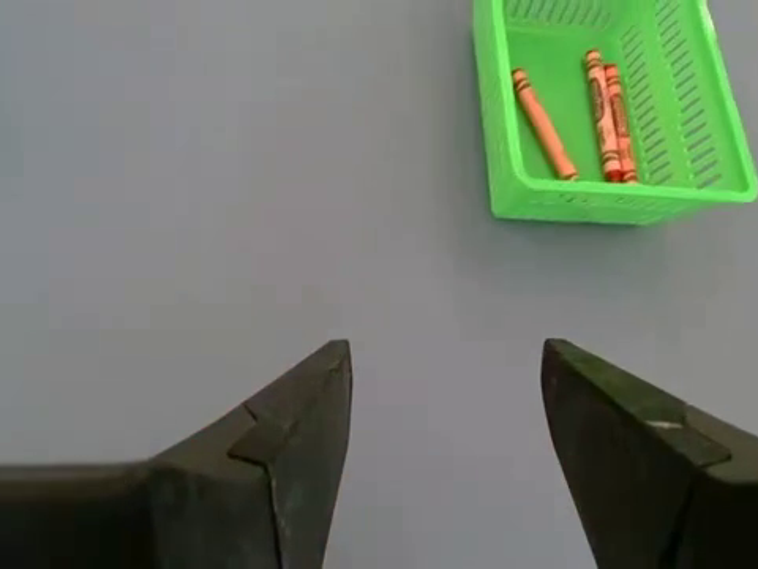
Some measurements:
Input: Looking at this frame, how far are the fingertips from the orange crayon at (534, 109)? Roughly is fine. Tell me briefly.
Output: Approximately 20 cm.
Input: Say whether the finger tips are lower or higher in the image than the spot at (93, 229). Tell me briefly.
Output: The finger tips are lower in the image.
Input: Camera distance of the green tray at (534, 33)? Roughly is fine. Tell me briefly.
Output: Around 30 cm.
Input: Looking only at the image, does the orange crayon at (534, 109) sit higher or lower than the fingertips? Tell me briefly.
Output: The orange crayon at (534, 109) is higher in the image.
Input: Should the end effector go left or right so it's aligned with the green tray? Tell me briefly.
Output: From what I can see, right.
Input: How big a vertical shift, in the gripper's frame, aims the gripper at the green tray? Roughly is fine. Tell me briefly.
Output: Move 9 cm up.
